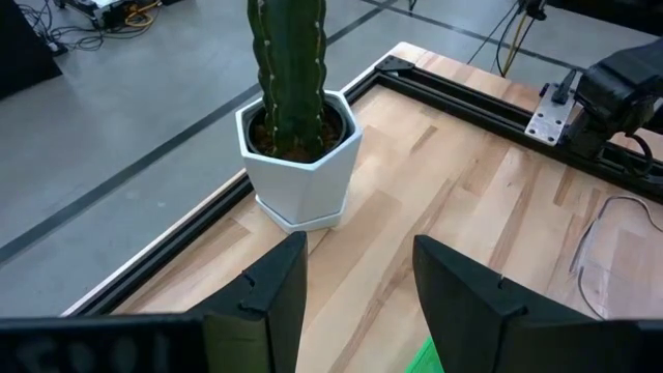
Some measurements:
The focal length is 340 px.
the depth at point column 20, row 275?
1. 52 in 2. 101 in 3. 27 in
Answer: 1. 52 in
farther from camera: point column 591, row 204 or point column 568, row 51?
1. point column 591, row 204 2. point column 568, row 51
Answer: 2. point column 568, row 51
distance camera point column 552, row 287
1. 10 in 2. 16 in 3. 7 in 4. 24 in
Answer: 2. 16 in
